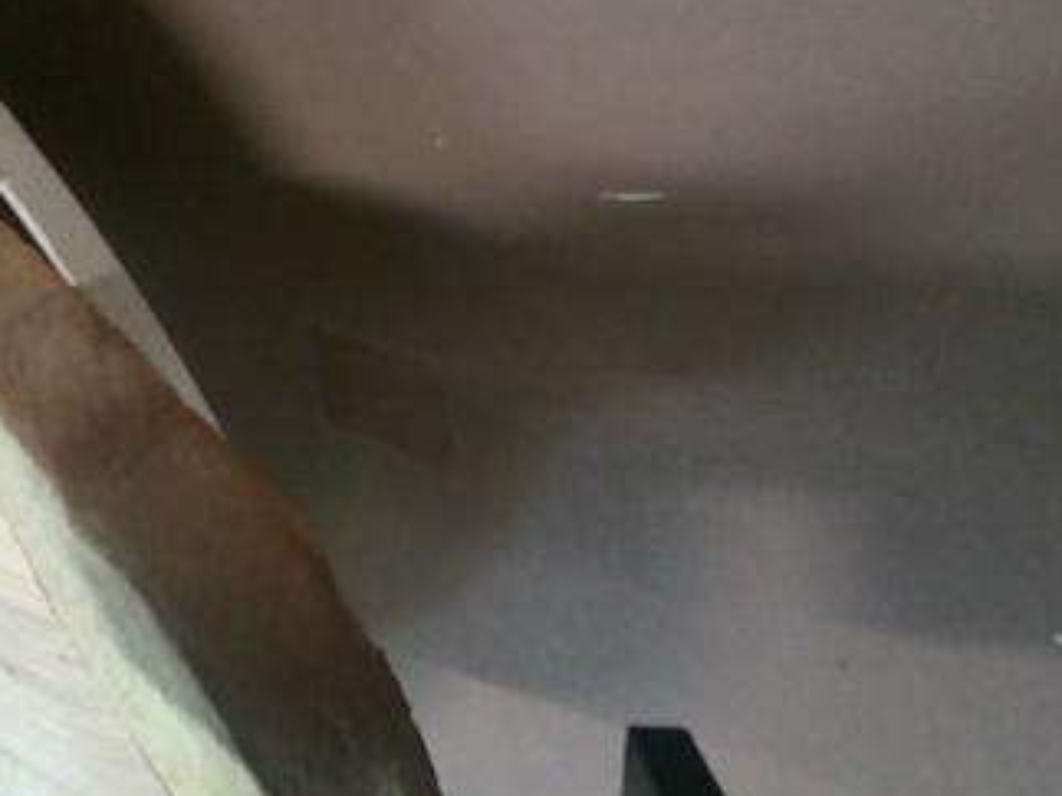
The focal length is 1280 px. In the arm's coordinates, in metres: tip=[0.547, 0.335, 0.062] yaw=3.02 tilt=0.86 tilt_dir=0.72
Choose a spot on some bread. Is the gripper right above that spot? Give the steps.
Bread: at (185, 580)
Spot straight below the gripper: (260, 754)
Offset right in the picture ≈ -0.009 m
Offset up in the picture ≈ 0.032 m
Picture right, in the arm's axes = (cos(yaw), sin(yaw)) = (cos(3.02), sin(3.02)) = (-0.993, 0.121)
Picture up, in the arm's axes = (-sin(yaw), cos(yaw)) = (-0.121, -0.993)
Move = offset right × picture right + offset up × picture up = -0.009 × (-0.993, 0.121) + 0.032 × (-0.121, -0.993) = (0.005, -0.033) m
Target = tip + move = (0.547, 0.335) + (0.005, -0.033) = (0.552, 0.302) m
Length of the move = √(0.005² + (-0.033)²) = 0.033 m
Lined up (within 0.02 m)? 0.033 ≥ 0.02, so no
